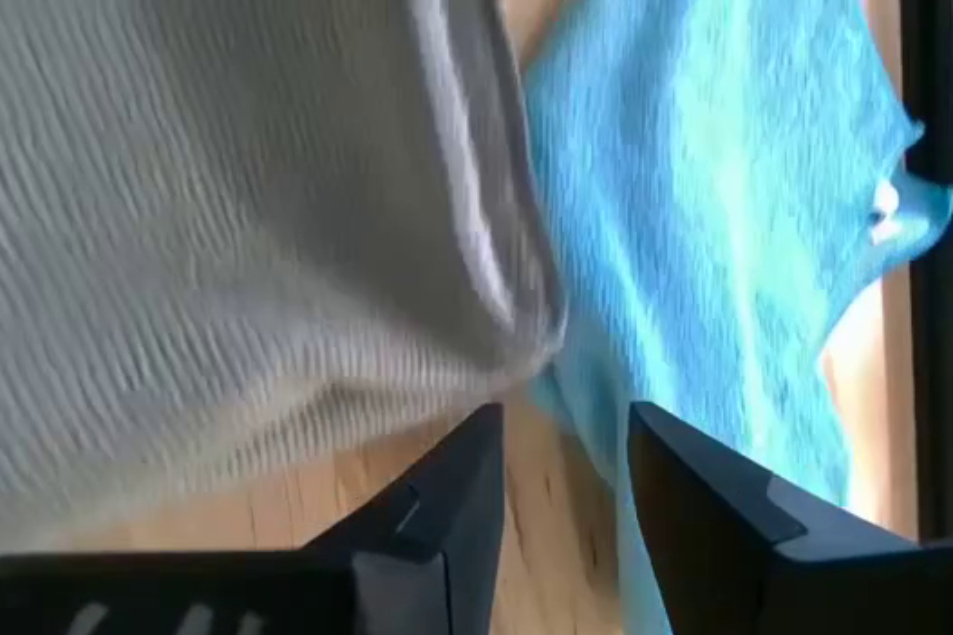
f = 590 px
Q1. move needed by the fingertips to reach the cloth at <726, 132>, gripper frame
A rough figure will do. Use a full sentence.
A1. The fingertips will meet the cloth at <726, 132> after a gripper-frame move of 6 centimeters right, 5 centimeters up and 10 centimeters forward.

